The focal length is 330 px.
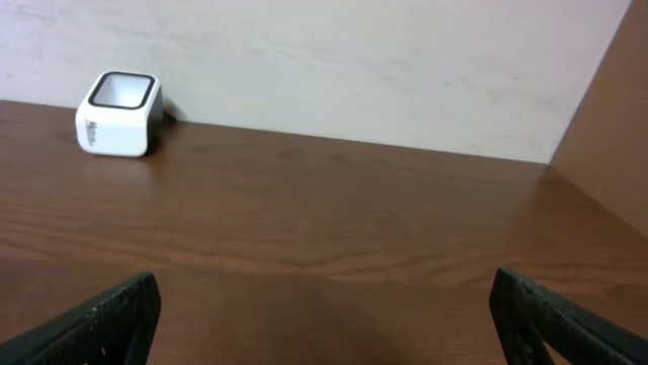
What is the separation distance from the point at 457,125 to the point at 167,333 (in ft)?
1.837

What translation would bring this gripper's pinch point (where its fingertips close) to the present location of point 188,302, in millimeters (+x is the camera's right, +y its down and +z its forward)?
(-111, 67, 179)

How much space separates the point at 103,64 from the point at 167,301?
0.446 m

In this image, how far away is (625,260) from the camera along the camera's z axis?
418 mm

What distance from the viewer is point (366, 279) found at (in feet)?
1.067

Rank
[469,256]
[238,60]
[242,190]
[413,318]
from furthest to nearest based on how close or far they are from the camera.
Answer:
[238,60] → [242,190] → [469,256] → [413,318]

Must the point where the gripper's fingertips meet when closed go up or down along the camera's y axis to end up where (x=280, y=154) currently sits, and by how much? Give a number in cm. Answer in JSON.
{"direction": "up", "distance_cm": 7.7}

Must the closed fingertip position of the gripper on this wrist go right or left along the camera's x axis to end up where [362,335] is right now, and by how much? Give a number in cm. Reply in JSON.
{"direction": "right", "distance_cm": 3.5}

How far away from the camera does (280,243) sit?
0.350 metres

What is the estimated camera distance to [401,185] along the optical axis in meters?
0.498

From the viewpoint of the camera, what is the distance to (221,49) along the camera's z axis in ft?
1.720

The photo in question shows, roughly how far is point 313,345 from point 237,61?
1.461ft

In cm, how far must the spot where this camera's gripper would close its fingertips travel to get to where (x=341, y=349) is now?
19.1

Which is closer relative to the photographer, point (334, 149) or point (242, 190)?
point (242, 190)

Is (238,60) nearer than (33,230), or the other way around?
(33,230)

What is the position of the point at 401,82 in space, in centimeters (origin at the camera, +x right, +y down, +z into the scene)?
(13.8, -16.9, 56.4)

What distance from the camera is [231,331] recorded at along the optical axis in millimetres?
258

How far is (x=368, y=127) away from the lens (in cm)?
60.2

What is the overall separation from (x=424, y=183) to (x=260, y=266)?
1.005 feet

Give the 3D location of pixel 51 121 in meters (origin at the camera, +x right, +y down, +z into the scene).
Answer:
(-0.423, -0.094, 0.509)

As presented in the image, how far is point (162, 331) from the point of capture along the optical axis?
24.9cm

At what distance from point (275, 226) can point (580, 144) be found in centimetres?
57.7

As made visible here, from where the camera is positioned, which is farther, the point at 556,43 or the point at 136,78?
the point at 556,43

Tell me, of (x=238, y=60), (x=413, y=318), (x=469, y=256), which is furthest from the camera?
(x=238, y=60)

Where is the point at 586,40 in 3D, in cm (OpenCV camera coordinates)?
(44.4, -23.6, 54.4)

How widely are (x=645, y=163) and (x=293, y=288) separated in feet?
1.819

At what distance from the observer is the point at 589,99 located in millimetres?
577
